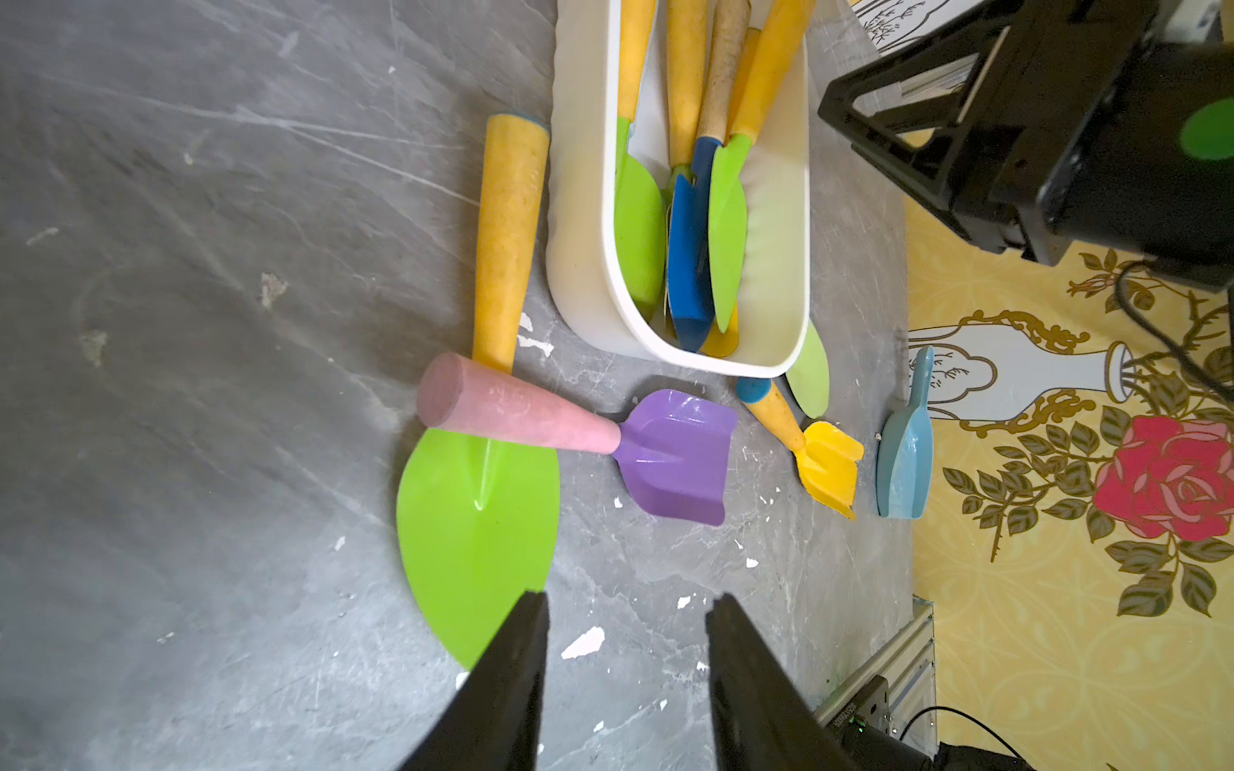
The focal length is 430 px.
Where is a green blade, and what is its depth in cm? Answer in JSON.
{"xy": [726, 207], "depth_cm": 26.5}
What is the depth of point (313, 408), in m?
0.153
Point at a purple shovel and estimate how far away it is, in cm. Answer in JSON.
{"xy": [670, 443], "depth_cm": 26.9}
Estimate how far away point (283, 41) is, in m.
0.151
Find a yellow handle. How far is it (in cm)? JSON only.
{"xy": [516, 142], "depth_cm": 16.9}
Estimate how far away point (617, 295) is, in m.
0.166
